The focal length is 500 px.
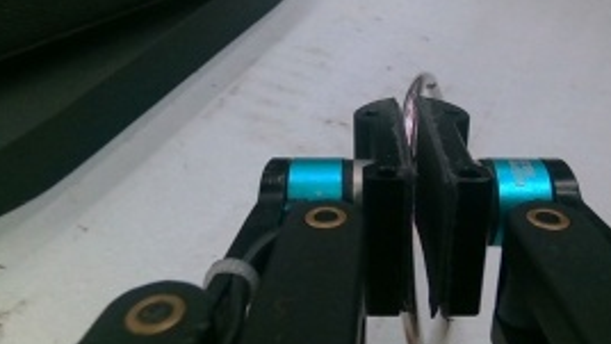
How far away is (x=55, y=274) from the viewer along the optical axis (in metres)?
0.20

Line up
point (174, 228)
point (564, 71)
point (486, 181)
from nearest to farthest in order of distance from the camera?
1. point (486, 181)
2. point (174, 228)
3. point (564, 71)

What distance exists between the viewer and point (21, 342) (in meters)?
0.18

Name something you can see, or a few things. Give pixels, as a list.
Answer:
- key ring (422,89)

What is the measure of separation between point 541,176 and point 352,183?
0.03m

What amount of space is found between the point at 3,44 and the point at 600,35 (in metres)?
0.32

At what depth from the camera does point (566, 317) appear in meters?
0.05

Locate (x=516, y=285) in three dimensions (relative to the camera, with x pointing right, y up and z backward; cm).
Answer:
(3.1, -1.7, -7.1)

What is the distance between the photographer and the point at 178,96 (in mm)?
254

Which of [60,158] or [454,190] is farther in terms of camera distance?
[60,158]

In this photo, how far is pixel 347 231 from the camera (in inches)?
2.81

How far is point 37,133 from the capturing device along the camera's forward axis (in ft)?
0.68

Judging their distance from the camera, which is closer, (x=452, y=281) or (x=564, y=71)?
(x=452, y=281)

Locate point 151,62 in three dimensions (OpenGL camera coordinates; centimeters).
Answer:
(-7.2, 5.2, -23.8)

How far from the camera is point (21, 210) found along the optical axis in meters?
0.22

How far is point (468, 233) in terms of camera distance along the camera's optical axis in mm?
81

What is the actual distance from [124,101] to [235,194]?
0.07 metres

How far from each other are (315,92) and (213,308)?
0.19 m
